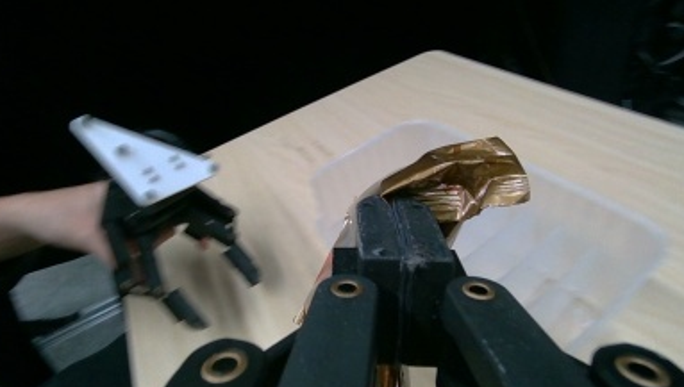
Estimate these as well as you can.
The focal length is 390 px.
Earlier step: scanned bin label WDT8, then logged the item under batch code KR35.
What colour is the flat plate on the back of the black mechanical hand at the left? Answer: White
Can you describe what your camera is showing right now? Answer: Your black gripper is holding a crumpled, shiny wrapper over a pale wooden table with a clear plastic tray on it, while a person's arm with a black mechanical hand device is at the left.
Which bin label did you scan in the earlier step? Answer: You scanned bin label WDT8.
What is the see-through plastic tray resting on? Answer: The light wooden table
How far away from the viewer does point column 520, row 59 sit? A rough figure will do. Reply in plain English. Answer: The distance between the lens and point column 520, row 59 is 146 cm.
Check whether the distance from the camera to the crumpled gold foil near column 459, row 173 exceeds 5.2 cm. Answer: yep
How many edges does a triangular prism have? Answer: A triangular prism has nine edges.
